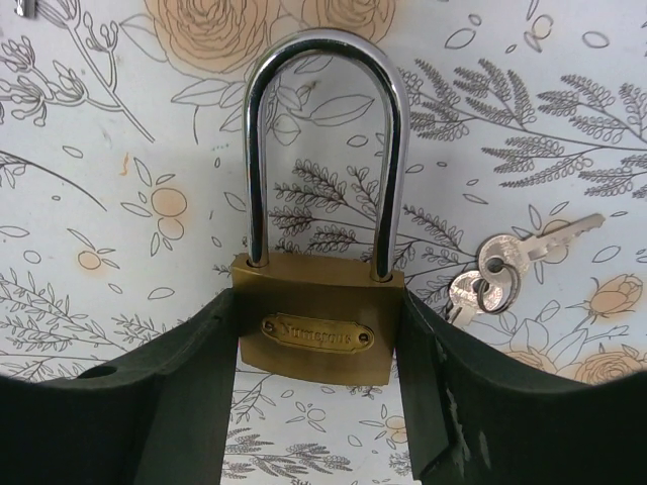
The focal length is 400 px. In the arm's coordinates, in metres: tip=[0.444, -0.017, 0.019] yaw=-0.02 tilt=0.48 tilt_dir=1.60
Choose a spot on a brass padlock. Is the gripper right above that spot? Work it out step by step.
Brass padlock: at (317, 317)
Where the gripper would land: (320, 297)
Gap right in the picture ≈ 0.000 m
Gap up in the picture ≈ 0.003 m
Picture right, in the arm's axes = (cos(yaw), sin(yaw)) = (cos(-0.02), sin(-0.02)) = (1.000, -0.020)
Picture up, in the arm's axes = (-sin(yaw), cos(yaw)) = (0.020, 1.000)
Move = gap right × picture right + gap up × picture up = 0.000 × (1.000, -0.020) + 0.003 × (0.020, 1.000) = (0.000, 0.003) m
Goal = tip + move = (0.444, -0.017) + (0.000, 0.003) = (0.444, -0.014) m
Distance to move = √(0.000² + 0.003²) = 0.003 m
Lined up (within 0.02 m)? 0.003 < 0.02, so yes
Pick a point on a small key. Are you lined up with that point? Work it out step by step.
Small key: at (503, 248)
Where the gripper would land: (320, 297)
Gap right in the picture ≈ 0.066 m
Gap up in the picture ≈ 0.019 m
Picture right, in the arm's axes = (cos(yaw), sin(yaw)) = (cos(-0.02), sin(-0.02)) = (1.000, -0.020)
Picture up, in the arm's axes = (-sin(yaw), cos(yaw)) = (0.020, 1.000)
Move = gap right × picture right + gap up × picture up = 0.066 × (1.000, -0.020) + 0.019 × (0.020, 1.000) = (0.066, 0.018) m
Goal = tip + move = (0.444, -0.017) + (0.066, 0.018) = (0.510, 0.001) m
Distance to move = √(0.066² + 0.018²) = 0.068 m
Lined up (within 0.02 m)? 0.068 ≥ 0.02, so no
